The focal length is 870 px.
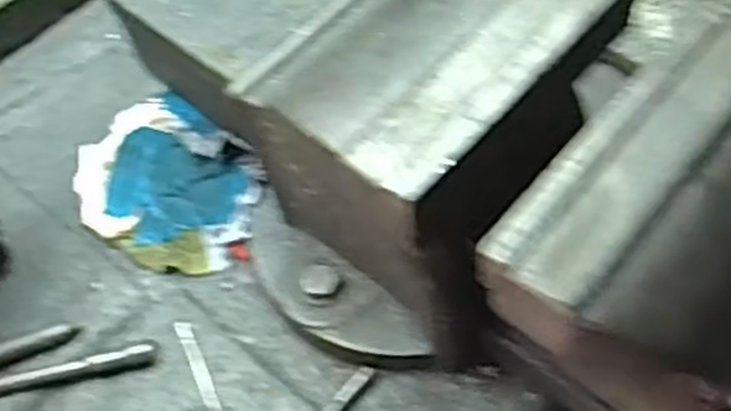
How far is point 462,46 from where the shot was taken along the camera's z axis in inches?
18.03

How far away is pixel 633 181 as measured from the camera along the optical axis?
390 mm

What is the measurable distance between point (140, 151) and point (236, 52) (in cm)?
19.2

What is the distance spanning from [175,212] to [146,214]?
23 mm

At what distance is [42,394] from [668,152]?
1.637 ft

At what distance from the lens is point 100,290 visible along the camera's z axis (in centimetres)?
72.7

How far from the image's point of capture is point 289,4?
65.4 cm

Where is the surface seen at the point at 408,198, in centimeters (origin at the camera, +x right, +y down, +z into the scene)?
(2.1, -0.3, 40.4)

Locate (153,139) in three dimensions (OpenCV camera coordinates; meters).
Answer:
(-0.173, -0.057, 0.783)

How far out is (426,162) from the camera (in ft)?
1.342

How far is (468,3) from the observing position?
0.482 meters

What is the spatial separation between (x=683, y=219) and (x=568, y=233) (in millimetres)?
57

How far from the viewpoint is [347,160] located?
42.7 centimetres

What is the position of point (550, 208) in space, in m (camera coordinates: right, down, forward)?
(0.085, 0.001, 0.389)

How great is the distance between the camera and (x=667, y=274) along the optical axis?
382 mm

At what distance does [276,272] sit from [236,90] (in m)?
0.161

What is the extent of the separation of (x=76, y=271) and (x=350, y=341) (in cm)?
24.0

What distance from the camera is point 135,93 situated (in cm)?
84.7
